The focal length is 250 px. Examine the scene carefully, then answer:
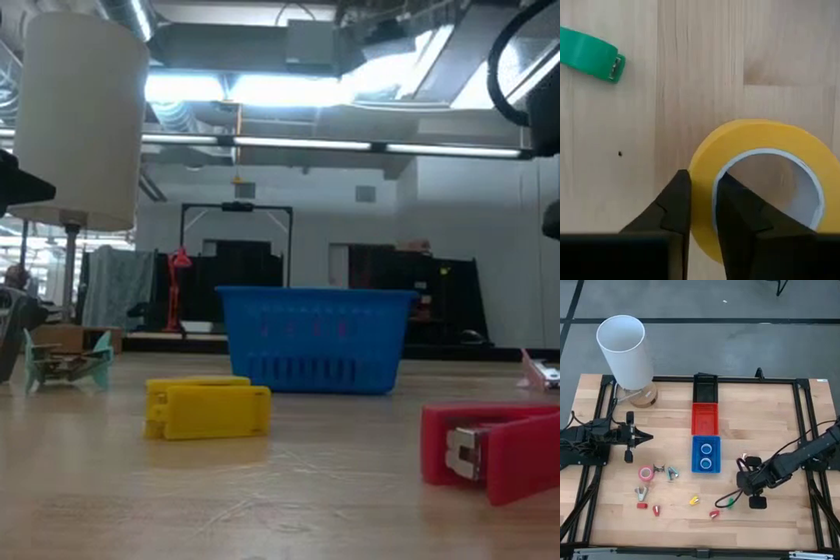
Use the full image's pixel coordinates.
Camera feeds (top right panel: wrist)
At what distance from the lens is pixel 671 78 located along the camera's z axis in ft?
0.443

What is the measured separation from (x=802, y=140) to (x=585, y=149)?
0.110 meters

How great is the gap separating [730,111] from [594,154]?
78mm

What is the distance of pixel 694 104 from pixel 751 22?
0.052 metres

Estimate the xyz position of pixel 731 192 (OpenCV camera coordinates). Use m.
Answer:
(0.010, 0.017, 0.085)

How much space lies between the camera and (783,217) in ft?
0.224

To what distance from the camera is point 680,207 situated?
72 millimetres

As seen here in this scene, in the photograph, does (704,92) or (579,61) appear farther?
(704,92)

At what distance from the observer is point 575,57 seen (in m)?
0.114

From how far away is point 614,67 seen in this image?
0.402ft

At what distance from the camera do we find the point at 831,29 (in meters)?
0.134

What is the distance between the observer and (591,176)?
0.138 m

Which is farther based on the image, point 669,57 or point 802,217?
point 669,57

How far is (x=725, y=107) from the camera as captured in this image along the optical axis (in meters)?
0.136

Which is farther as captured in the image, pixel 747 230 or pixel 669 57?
pixel 669 57

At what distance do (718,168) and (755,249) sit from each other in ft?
0.116

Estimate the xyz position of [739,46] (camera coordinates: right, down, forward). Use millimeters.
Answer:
(20, -49, 134)

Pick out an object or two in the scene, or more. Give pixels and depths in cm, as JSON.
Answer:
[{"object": "yellow tape", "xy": [773, 140], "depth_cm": 9.2}]
